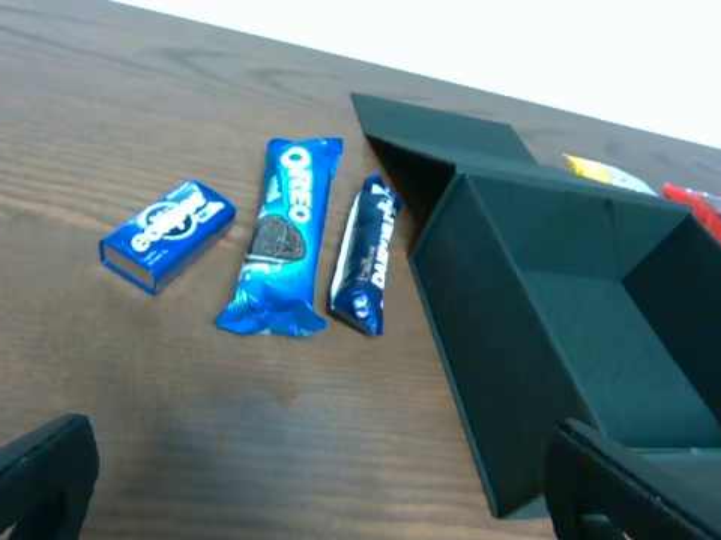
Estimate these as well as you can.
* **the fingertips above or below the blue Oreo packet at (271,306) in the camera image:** below
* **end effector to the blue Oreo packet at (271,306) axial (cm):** 15
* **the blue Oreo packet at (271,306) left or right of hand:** left
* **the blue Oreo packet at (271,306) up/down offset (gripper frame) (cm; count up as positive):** -6
